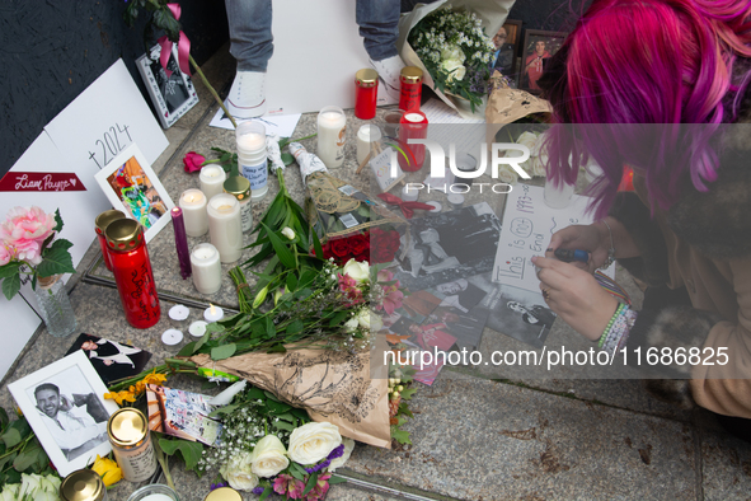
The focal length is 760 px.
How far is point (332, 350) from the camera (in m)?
1.453
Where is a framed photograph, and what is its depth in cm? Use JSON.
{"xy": [66, 411], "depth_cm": 139.3}
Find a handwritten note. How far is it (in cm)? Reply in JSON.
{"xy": [531, 234], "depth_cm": 140.4}
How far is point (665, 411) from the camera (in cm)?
155.6
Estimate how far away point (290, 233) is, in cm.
169.9
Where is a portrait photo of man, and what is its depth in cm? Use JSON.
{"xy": [71, 418], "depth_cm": 138.5}
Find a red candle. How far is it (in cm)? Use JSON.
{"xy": [132, 272], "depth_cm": 148.5}
